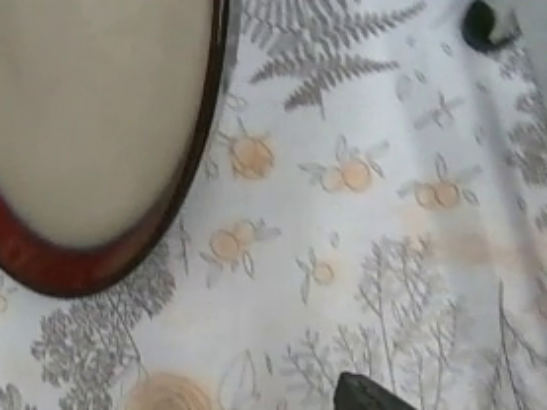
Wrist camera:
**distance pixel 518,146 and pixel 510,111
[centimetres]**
About 1.5 cm.

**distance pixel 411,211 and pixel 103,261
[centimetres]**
About 13.3 cm.

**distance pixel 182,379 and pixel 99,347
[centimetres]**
About 3.8 cm.

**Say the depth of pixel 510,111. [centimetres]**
About 33.2 cm.

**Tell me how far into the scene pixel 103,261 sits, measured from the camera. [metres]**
About 0.252 m.

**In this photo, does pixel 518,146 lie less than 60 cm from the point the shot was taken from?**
Yes.

